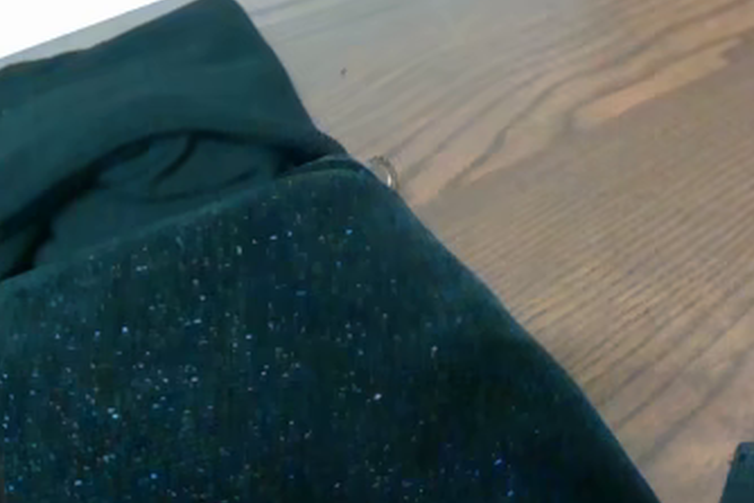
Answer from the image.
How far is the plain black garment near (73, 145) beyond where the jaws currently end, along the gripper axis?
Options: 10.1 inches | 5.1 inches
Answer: 10.1 inches
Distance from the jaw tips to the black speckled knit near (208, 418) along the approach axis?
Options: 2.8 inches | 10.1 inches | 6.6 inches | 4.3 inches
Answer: 4.3 inches
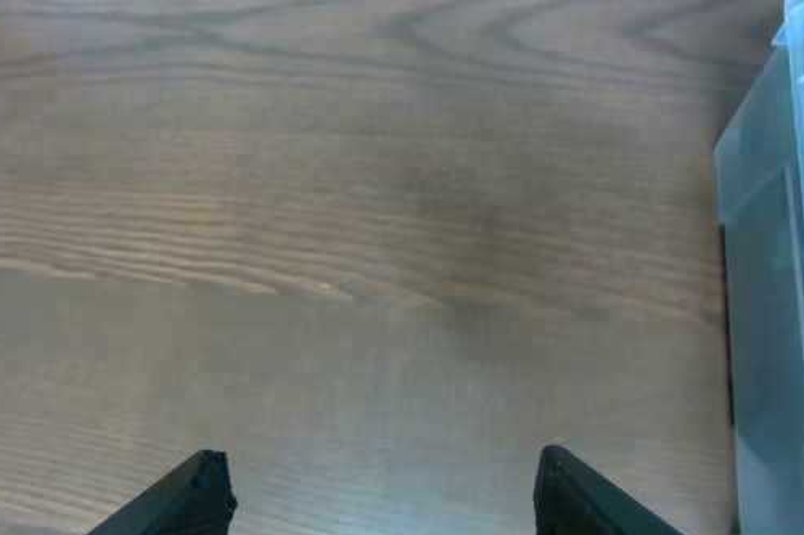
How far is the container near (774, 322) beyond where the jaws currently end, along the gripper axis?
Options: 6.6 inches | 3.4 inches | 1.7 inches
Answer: 6.6 inches
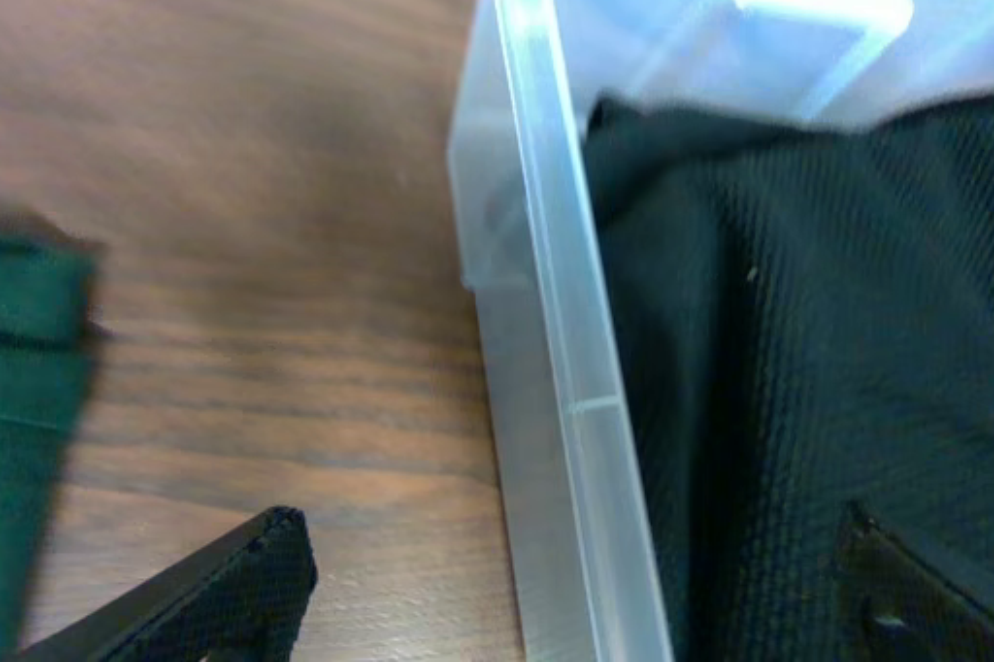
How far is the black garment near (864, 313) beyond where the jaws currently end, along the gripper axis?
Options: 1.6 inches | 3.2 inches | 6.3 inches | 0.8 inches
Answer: 3.2 inches
